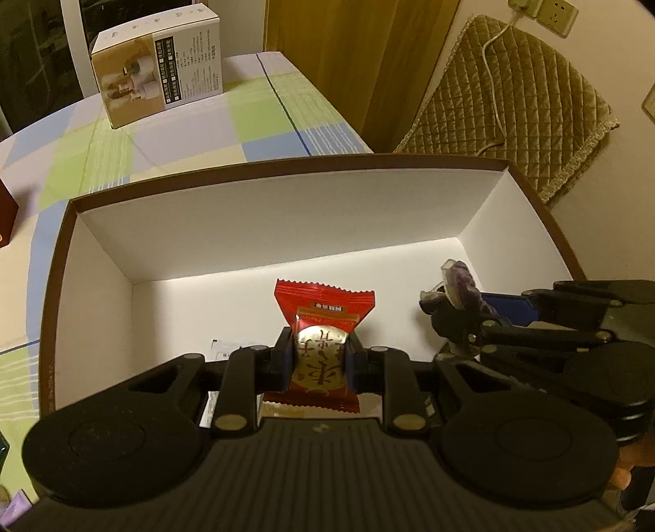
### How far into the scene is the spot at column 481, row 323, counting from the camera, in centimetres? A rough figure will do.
From the viewpoint of this photo, the spot at column 481, row 323 is 15 centimetres away.

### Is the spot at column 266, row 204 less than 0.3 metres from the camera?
Yes.

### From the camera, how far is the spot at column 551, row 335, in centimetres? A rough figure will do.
The camera sees the spot at column 551, row 335 at a depth of 10 centimetres.

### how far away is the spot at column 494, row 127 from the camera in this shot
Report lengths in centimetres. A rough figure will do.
The spot at column 494, row 127 sits 56 centimetres from the camera.

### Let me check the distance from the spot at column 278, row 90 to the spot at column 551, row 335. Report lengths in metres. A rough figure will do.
Between the spot at column 278, row 90 and the spot at column 551, row 335, the distance is 0.47 metres.

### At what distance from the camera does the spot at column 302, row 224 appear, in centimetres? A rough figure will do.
The estimated depth of the spot at column 302, row 224 from the camera is 23 centimetres.

